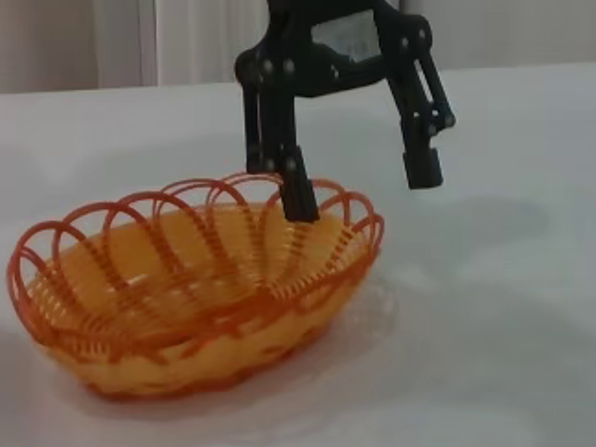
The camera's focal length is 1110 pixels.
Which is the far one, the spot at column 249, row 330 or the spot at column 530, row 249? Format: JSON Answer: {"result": "spot at column 530, row 249"}
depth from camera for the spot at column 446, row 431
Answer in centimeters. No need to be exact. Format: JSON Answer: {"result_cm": 44}
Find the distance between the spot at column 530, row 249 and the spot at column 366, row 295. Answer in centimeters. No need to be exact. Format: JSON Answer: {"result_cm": 11}
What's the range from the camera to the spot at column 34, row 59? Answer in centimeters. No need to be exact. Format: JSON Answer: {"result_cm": 234}
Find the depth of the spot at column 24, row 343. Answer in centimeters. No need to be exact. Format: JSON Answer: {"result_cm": 50}
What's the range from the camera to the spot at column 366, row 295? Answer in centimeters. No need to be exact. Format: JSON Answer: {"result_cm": 54}
